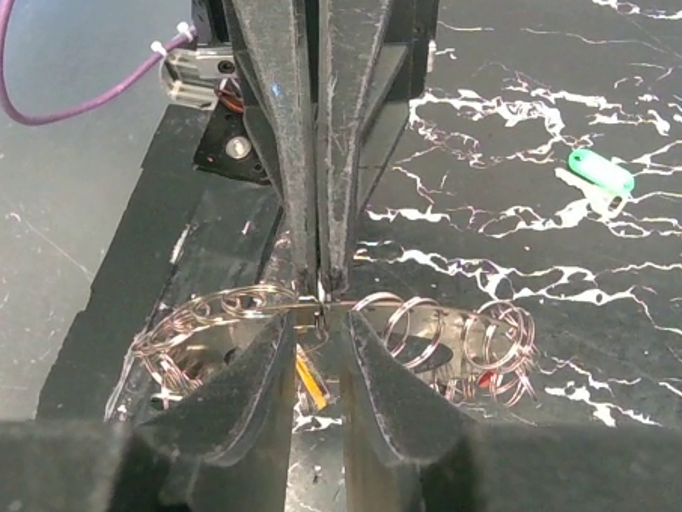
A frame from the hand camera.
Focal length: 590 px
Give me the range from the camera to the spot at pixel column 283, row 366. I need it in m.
0.108
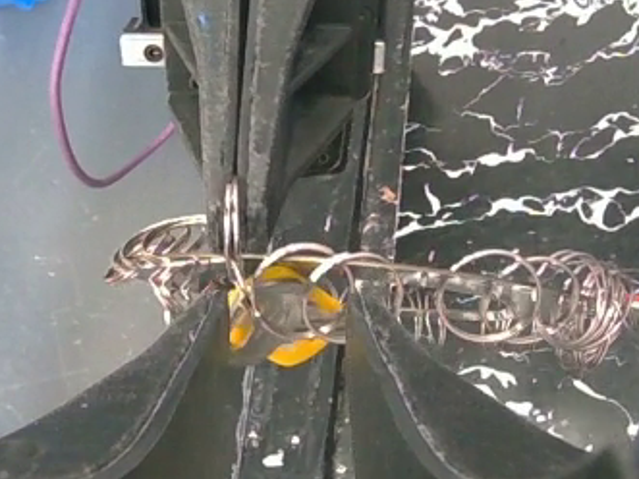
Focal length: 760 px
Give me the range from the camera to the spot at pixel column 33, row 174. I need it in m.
0.723
